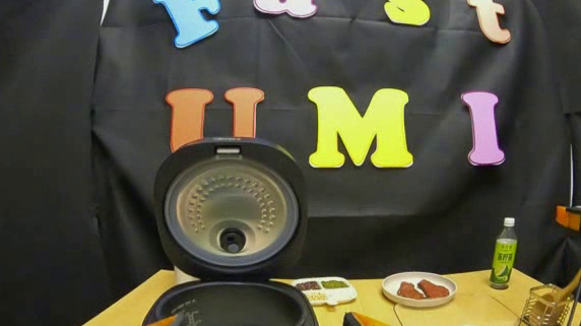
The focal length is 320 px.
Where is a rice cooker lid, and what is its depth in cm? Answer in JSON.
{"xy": [230, 180], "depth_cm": 44.0}
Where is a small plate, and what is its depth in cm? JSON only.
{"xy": [410, 276], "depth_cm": 80.7}
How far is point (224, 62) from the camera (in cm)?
100.7
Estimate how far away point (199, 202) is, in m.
0.45
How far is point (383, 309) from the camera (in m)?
0.66
